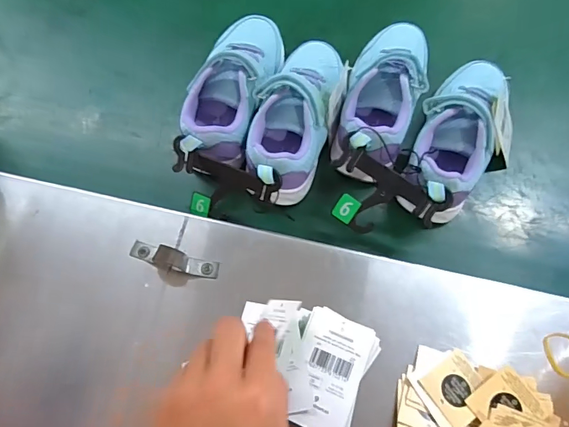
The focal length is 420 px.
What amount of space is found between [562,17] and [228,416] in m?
0.579

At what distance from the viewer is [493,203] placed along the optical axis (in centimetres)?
41.7

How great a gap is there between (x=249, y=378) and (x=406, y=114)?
270 millimetres

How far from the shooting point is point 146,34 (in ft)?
1.630

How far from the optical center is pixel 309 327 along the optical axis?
32.7cm

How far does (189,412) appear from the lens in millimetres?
232

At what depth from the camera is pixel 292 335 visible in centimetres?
32.7

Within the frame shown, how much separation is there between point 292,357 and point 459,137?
24.7cm

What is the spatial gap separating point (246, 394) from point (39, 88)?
0.420 meters

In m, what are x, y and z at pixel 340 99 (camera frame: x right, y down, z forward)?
(0.054, -0.111, 0.411)

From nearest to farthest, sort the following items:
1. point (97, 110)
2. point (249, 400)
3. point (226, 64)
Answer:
point (249, 400) → point (226, 64) → point (97, 110)

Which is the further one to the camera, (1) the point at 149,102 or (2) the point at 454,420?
(1) the point at 149,102

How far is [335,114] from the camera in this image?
410mm

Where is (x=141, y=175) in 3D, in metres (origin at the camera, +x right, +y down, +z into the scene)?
(-0.143, -0.038, 0.426)

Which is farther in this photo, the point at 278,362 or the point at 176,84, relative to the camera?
the point at 176,84

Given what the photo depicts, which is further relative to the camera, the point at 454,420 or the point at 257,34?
the point at 257,34

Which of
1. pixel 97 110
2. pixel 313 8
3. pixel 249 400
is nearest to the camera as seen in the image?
pixel 249 400

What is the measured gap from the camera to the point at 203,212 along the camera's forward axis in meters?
0.397

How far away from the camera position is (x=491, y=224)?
406 millimetres

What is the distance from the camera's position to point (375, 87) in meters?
0.420

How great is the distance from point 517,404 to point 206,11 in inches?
20.02

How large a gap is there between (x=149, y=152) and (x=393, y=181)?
246 mm

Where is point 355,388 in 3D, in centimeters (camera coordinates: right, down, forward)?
(5.1, 12.6, 30.7)
